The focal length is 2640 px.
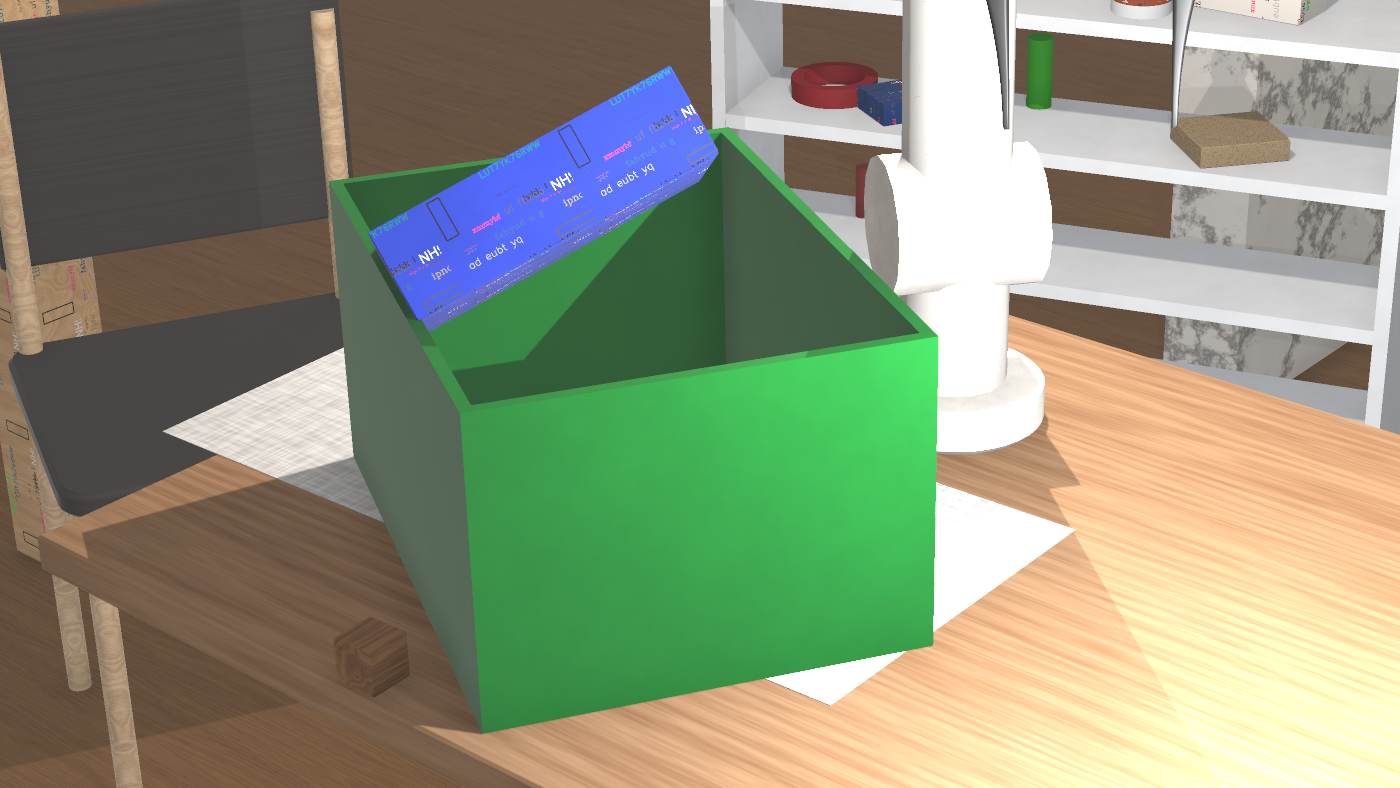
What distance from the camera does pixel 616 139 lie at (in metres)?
1.663

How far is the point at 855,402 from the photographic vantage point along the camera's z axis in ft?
5.285

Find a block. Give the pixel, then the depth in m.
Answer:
(371, 656), 1.653 m

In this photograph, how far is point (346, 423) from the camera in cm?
201.9

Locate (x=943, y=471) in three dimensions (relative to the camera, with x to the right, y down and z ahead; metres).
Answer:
(0.178, 0.057, 1.925)

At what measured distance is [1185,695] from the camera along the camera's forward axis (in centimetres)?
164.6

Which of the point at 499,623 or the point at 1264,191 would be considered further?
the point at 1264,191

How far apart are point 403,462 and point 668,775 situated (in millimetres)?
308

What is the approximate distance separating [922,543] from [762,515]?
0.114 metres

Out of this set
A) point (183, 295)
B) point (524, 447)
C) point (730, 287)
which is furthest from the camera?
point (183, 295)

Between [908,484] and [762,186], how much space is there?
313 mm

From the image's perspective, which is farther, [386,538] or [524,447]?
[386,538]

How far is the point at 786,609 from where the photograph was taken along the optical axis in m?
1.658

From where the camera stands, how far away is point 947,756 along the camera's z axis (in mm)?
1591

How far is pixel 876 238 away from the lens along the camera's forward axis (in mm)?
1947

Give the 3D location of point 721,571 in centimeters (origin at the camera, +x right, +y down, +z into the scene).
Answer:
(1.3, 11.0, 163.1)

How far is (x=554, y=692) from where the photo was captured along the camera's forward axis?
5.344 feet

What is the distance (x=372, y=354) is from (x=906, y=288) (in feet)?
1.285
